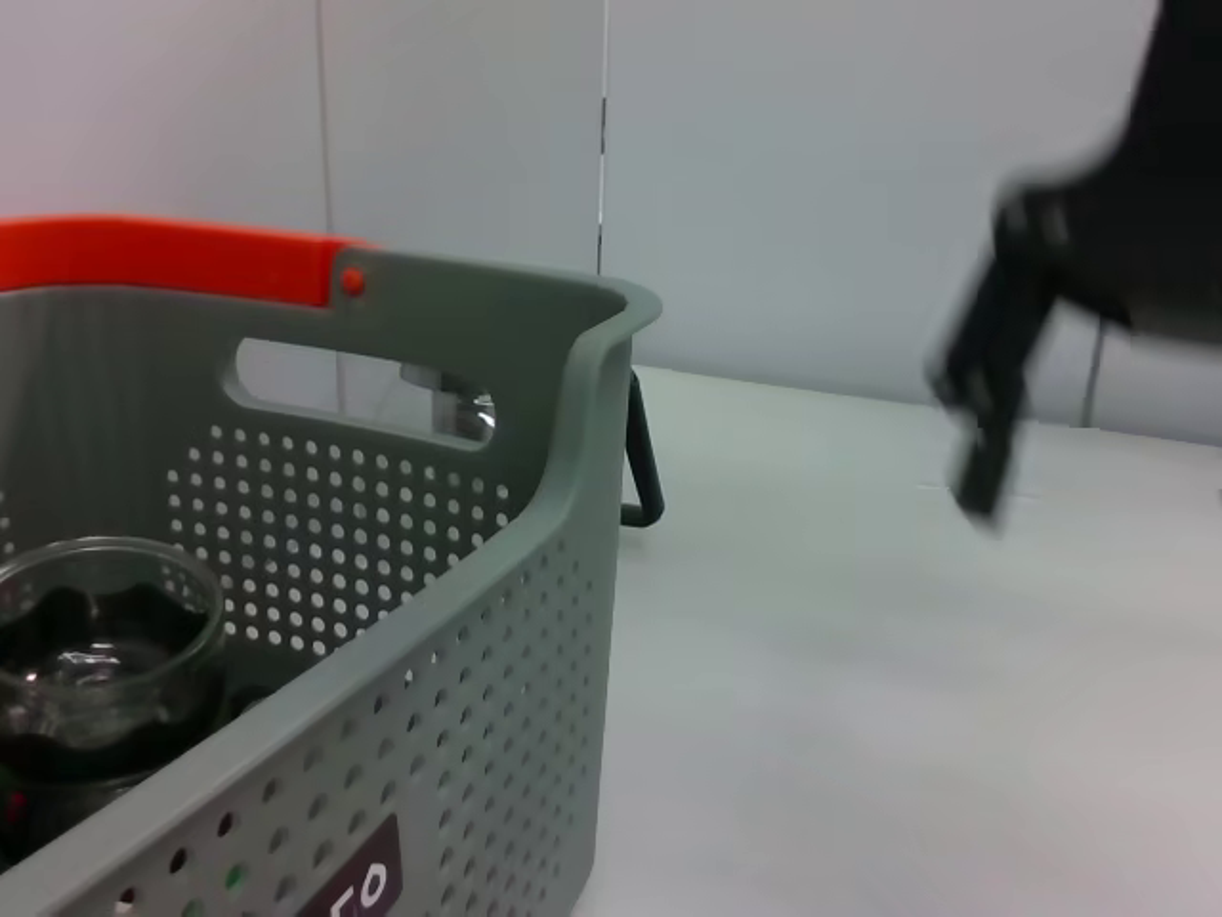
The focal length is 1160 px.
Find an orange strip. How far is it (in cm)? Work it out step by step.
Position in the image: (52, 249)
Endpoints: (173, 290), (177, 223)
Size in the image = √((177 - 173)² + (290 - 223)²) = 67 px
Real size ≈ 2.4 cm
Distance = focal length × real size / size in the image = 1160 × 2.4 / 67 = 41.6 cm
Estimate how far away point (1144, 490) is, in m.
0.731
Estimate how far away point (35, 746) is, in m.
0.334
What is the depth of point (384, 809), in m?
0.234
